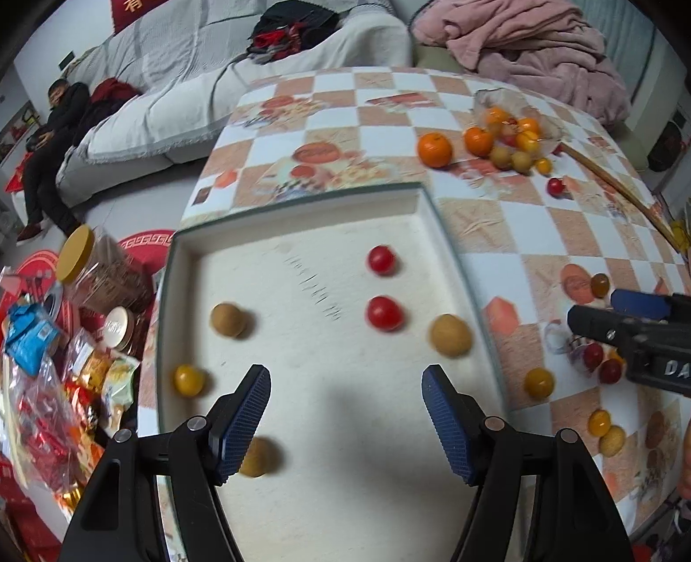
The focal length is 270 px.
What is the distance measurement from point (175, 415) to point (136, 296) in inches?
14.66

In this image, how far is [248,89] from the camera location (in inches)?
15.39

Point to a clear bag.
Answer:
(512, 105)

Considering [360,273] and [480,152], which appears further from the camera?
[480,152]

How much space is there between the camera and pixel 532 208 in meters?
0.231

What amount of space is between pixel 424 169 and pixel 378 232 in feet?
0.330

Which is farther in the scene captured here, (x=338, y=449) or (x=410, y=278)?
(x=410, y=278)

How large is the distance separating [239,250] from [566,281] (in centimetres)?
29.6

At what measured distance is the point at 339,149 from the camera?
0.279 metres

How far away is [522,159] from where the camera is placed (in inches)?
9.47

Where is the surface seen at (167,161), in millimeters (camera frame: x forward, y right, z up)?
(942, -786, 543)

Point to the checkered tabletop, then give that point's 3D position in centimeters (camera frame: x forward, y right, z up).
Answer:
[512, 225], at (22.1, 15.7, 5.5)

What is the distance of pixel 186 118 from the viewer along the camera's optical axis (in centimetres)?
74.1

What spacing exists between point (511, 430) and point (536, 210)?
0.836 ft

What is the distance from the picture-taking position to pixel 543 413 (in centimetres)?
14.5

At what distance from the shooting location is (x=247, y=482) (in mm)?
134

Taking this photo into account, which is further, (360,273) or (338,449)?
(360,273)

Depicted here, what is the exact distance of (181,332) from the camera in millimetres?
179

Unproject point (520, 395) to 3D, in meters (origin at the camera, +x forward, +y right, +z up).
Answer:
(0.154, 0.126, -0.080)
